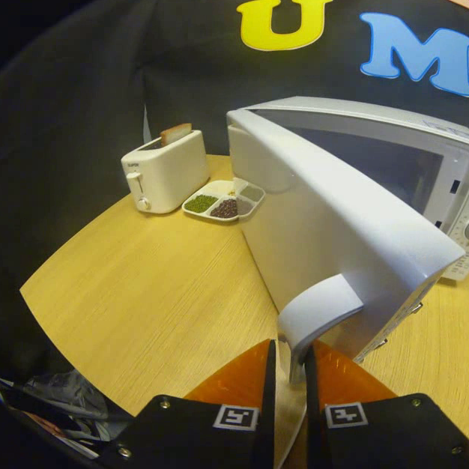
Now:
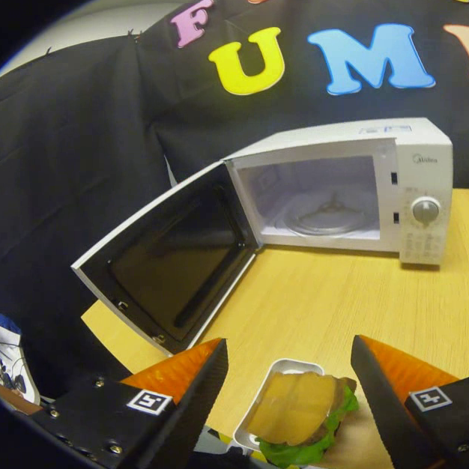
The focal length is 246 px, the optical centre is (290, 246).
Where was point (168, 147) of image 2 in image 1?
[151, 92]
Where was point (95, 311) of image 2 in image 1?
[39, 285]
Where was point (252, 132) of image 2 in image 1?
[256, 90]
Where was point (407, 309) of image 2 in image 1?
[432, 325]
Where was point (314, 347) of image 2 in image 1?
hidden
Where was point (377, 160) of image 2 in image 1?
[447, 163]
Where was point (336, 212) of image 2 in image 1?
hidden
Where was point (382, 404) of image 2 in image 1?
on the gripper
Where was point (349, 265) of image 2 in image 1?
hidden
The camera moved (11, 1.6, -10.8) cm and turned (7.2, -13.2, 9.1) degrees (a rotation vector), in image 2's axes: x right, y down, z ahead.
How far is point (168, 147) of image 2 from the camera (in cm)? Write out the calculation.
Match in image 1: (151, 92)
Lens distortion: too large to triangulate
Depth by eye ≈ 101.6 cm
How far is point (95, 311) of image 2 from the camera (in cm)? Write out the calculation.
Match in image 1: (39, 285)
Lens distortion: too large to triangulate
Depth by eye ≈ 53.0 cm
